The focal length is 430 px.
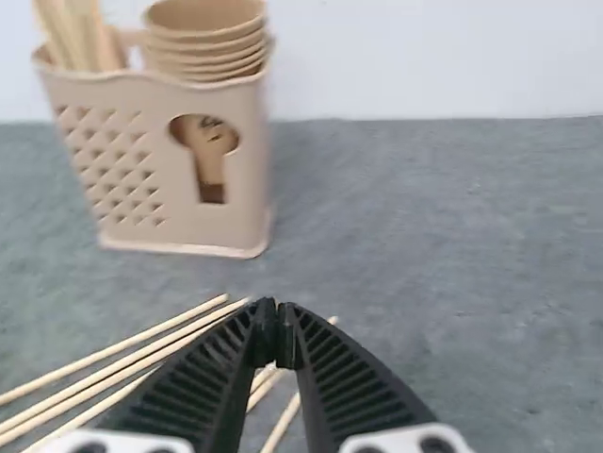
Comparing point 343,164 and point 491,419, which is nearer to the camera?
point 491,419

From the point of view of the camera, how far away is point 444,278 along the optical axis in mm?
330

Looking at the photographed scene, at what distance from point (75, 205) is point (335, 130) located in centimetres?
26.3

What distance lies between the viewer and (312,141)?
0.45 metres

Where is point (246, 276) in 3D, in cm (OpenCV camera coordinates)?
(-3.9, 4.2, 33.4)

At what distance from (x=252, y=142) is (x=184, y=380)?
22.7 centimetres

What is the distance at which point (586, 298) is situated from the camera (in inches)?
12.44

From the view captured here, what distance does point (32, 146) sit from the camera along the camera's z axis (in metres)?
0.44

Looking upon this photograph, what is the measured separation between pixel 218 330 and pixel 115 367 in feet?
0.70

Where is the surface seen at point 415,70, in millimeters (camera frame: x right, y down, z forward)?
(133, -170, 481)

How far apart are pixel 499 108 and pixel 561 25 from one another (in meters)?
0.10

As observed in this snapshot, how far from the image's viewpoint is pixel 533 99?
0.49 m

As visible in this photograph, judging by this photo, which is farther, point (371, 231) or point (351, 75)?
point (351, 75)

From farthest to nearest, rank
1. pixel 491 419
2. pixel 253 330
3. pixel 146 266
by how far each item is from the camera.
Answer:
pixel 146 266 → pixel 491 419 → pixel 253 330

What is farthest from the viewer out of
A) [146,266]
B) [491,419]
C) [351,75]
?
[351,75]

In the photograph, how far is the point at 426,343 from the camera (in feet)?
0.97

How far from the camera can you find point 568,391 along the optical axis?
0.27 metres

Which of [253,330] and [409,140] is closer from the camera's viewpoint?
[253,330]

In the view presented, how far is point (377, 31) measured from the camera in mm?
452

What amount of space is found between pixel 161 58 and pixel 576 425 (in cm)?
33.8

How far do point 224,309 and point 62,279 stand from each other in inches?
5.19

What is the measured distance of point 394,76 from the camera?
1.586 ft

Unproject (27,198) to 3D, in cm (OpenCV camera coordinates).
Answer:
(-24.5, -2.2, 39.2)
